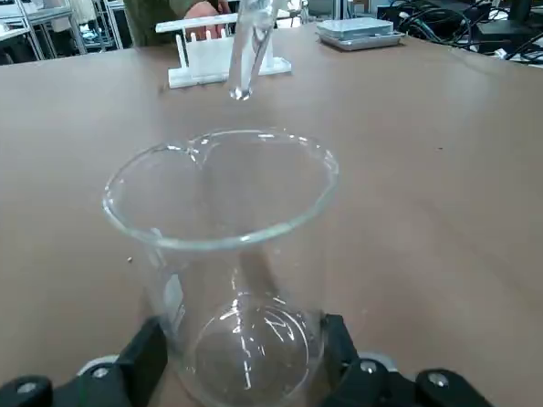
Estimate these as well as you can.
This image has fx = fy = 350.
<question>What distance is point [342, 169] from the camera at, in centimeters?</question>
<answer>31.6</answer>
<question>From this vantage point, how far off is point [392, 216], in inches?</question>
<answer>9.9</answer>
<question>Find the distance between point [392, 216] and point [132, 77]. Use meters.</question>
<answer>0.633</answer>
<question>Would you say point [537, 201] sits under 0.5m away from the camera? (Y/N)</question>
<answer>Y</answer>
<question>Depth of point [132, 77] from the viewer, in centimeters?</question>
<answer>69.9</answer>
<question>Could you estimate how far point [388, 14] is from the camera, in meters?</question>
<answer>0.945</answer>
